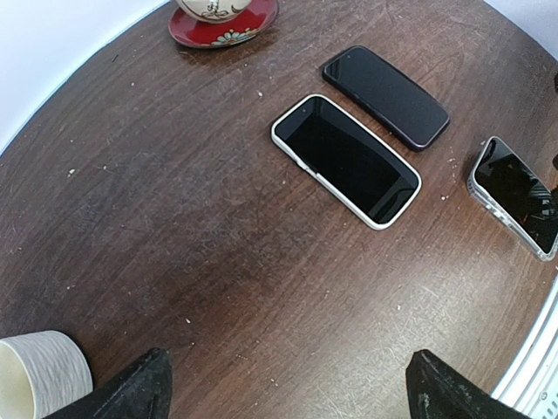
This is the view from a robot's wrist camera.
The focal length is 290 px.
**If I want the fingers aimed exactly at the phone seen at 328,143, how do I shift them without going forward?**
Go 1.5 inches right and 1.5 inches up.

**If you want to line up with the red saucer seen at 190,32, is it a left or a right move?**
It's left for the red saucer.

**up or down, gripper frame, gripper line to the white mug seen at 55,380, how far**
About 4.8 inches down.

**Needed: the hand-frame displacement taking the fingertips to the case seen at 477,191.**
Roughly 8.1 inches right, 0.0 inches up and 7.9 inches forward.

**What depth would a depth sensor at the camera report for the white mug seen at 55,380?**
About 7.1 inches.

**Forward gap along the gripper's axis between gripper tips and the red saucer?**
Still 13.6 inches.

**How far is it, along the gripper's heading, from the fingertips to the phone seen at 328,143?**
8.9 inches.

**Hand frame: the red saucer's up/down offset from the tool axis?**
Go 7.1 inches up.

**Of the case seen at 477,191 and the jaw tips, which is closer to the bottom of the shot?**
The jaw tips are nearer the bottom of the shot than the case seen at 477,191.

